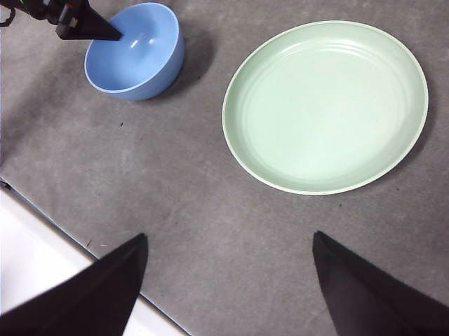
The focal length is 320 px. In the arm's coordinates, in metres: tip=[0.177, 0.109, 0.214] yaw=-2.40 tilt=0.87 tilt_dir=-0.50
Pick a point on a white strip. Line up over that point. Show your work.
White strip: at (42, 266)
Going straight down, the gripper lands at: (304, 285)
Offset right in the picture ≈ -0.308 m
Offset up in the picture ≈ 0.026 m
Picture right, in the arm's axes = (cos(yaw), sin(yaw)) = (cos(-2.40), sin(-2.40)) = (-0.737, -0.675)
Picture up, in the arm's axes = (-sin(yaw), cos(yaw)) = (0.675, -0.737)
Move = offset right · picture right + offset up · picture up = -0.308 · (-0.737, -0.675) + 0.026 · (0.675, -0.737) = (0.245, 0.189) m
New position = tip + move = (0.177, 0.109) + (0.245, 0.189) = (0.422, 0.298) m
Length of the move = √(0.245² + 0.189²) = 0.309 m
Lined up to begin with (within 0.02 m)? 0.309 ≥ 0.02, so no
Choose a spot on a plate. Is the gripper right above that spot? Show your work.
Plate: at (327, 105)
Going straight down, the gripper lands at: (304, 285)
Offset right in the picture ≈ 0.041 m
Offset up in the picture ≈ 0.181 m
Picture right, in the arm's axes = (cos(yaw), sin(yaw)) = (cos(-2.40), sin(-2.40)) = (-0.737, -0.675)
Picture up, in the arm's axes = (-sin(yaw), cos(yaw)) = (0.675, -0.737)
Move = offset right · picture right + offset up · picture up = 0.041 · (-0.737, -0.675) + 0.181 · (0.675, -0.737) = (0.092, -0.161) m
New position = tip + move = (0.177, 0.109) + (0.092, -0.161) = (0.269, -0.052) m
Length of the move = √(0.092² + (-0.161)²) = 0.185 m
Lined up (within 0.02 m)? 0.185 ≥ 0.02, so no
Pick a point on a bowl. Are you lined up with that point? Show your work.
Bowl: at (136, 49)
Going straight down, the gripper lands at: (304, 285)
Offset right in the picture ≈ -0.205 m
Offset up in the picture ≈ 0.321 m
Picture right, in the arm's axes = (cos(yaw), sin(yaw)) = (cos(-2.40), sin(-2.40)) = (-0.737, -0.675)
Picture up, in the arm's axes = (-sin(yaw), cos(yaw)) = (0.675, -0.737)
Move = offset right · picture right + offset up · picture up = -0.205 · (-0.737, -0.675) + 0.321 · (0.675, -0.737) = (0.368, -0.098) m
New position = tip + move = (0.177, 0.109) + (0.368, -0.098) = (0.545, 0.011) m
Length of the move = √(0.368² + (-0.098)²) = 0.381 m
Lined up (within 0.02 m)? 0.381 ≥ 0.02, so no
